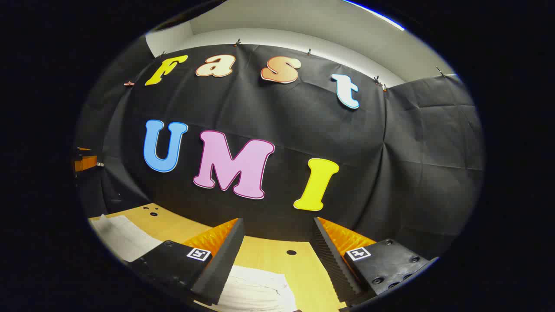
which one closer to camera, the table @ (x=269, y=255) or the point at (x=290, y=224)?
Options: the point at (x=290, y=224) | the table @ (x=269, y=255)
the table @ (x=269, y=255)
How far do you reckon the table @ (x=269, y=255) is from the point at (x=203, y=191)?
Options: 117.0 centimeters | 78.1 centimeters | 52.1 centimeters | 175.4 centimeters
52.1 centimeters
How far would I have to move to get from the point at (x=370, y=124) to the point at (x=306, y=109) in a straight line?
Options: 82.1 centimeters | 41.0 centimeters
41.0 centimeters
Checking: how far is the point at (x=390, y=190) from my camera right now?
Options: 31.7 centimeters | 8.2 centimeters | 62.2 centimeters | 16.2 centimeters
62.2 centimeters
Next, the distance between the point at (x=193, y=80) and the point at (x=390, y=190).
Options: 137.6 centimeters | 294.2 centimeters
137.6 centimeters
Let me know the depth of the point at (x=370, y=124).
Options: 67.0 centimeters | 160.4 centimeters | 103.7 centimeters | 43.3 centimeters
67.0 centimeters
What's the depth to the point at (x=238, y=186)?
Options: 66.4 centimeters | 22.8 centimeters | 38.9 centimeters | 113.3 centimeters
66.4 centimeters
